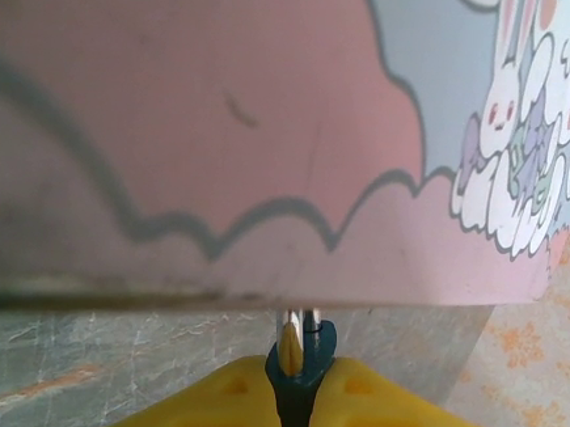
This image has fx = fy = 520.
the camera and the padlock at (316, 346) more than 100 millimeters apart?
no
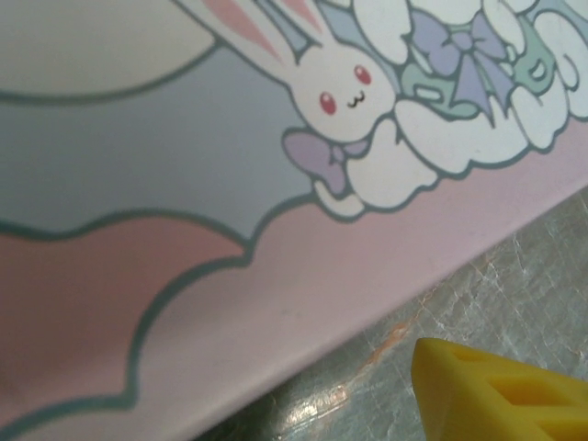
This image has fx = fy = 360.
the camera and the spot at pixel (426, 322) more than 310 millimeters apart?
no
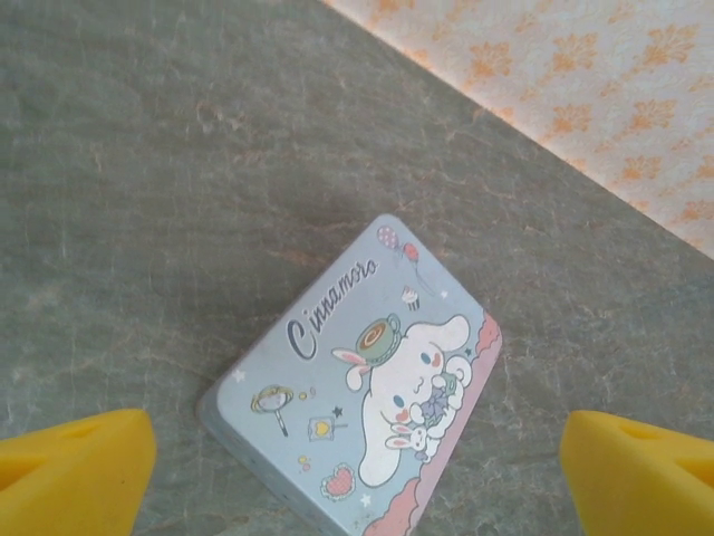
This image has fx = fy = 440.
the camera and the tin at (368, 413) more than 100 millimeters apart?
yes
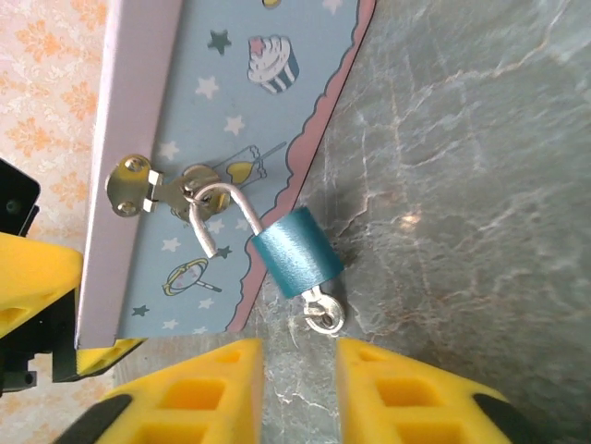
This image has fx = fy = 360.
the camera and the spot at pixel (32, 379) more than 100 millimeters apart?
yes
